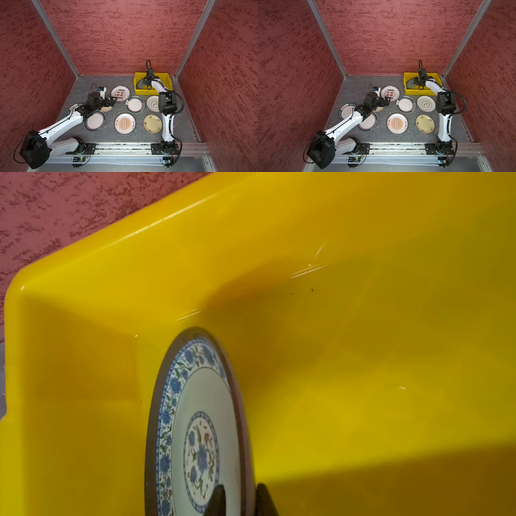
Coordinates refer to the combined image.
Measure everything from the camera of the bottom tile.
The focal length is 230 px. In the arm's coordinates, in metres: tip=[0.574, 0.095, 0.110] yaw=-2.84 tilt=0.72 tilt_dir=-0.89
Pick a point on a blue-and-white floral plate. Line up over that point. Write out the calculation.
Blue-and-white floral plate: pixel (196, 417)
Where the gripper would land: (268, 462)
Offset right in the picture ≈ -0.031 m
Offset up in the picture ≈ 0.031 m
Picture right, in the arm's axes = (cos(yaw), sin(yaw)) = (cos(-2.84), sin(-2.84)) = (-0.955, -0.297)
Picture up, in the arm's axes = (-sin(yaw), cos(yaw)) = (0.297, -0.955)
Move = offset right × picture right + offset up × picture up = -0.031 × (-0.955, -0.297) + 0.031 × (0.297, -0.955) = (0.039, -0.020) m
New position = tip + move = (0.574, 0.095) + (0.039, -0.020) = (0.613, 0.075) m
Distance to move = √(0.039² + (-0.020)²) = 0.044 m
Lined up before moving (within 0.02 m)? 0.044 ≥ 0.02, so no
